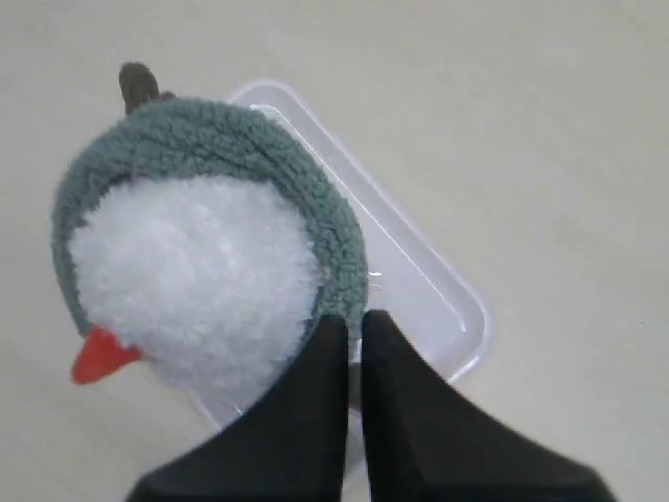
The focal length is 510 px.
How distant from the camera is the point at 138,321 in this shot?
190mm

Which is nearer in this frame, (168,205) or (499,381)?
(168,205)

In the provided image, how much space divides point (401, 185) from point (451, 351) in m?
0.12

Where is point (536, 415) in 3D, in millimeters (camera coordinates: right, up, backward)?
(135, -123, -345)

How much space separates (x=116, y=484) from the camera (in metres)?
0.33

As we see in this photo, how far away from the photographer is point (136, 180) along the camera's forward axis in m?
0.20

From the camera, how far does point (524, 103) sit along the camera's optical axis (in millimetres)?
410

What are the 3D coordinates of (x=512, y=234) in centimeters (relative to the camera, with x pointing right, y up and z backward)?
(13.1, -0.4, -37.9)

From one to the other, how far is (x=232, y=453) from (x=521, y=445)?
1.38 inches

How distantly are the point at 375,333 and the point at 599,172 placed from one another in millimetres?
356

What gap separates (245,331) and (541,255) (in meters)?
0.26

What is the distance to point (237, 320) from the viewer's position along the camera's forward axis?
19.2 cm

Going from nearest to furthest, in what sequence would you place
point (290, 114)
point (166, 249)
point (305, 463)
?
point (305, 463)
point (166, 249)
point (290, 114)

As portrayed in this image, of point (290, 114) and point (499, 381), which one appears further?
point (290, 114)

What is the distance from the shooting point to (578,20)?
432mm

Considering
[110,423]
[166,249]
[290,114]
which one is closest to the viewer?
[166,249]

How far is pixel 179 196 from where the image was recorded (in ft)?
0.64

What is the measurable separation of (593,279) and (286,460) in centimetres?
36.6

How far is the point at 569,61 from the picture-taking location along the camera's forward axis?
1.382ft

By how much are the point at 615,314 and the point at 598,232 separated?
60mm

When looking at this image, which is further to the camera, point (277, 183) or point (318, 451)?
point (277, 183)

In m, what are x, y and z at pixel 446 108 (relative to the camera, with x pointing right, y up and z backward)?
(0.089, 0.096, -0.407)

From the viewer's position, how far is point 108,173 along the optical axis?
0.20m
